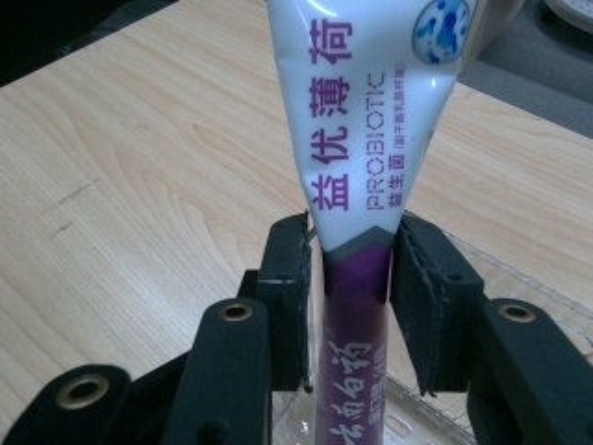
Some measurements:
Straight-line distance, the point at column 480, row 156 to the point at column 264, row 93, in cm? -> About 17.8 cm.
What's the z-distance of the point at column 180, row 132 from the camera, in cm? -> The depth is 30.9 cm.
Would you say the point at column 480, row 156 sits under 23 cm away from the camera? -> No
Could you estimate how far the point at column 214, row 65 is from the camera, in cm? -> Somewhere near 35.8 cm.
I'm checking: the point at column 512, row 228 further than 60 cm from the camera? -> No
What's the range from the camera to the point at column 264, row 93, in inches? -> The camera is 13.2 in from the point at column 264, row 93.
